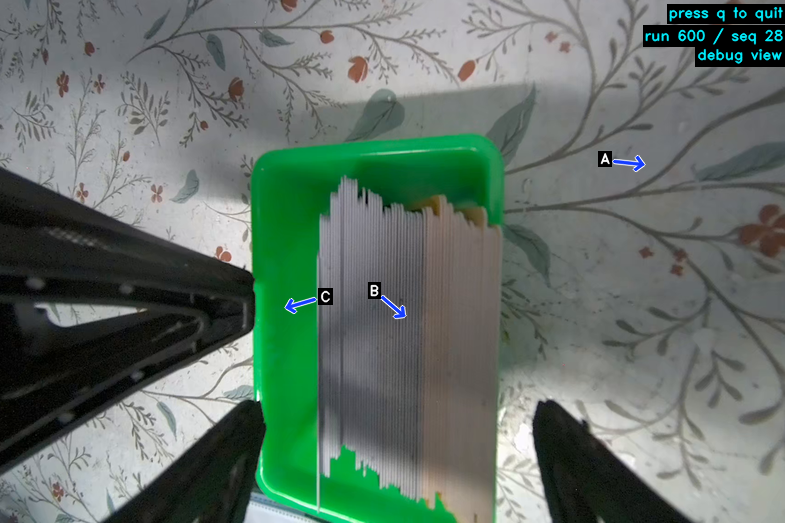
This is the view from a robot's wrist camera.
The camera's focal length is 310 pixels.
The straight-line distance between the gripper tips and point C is 64 millimeters.
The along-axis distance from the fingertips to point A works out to 49 millimeters.
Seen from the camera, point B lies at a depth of 95 millimeters.
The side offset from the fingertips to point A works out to 90 millimeters to the right.
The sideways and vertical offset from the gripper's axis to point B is 2 millimeters to the right and 26 millimeters up.
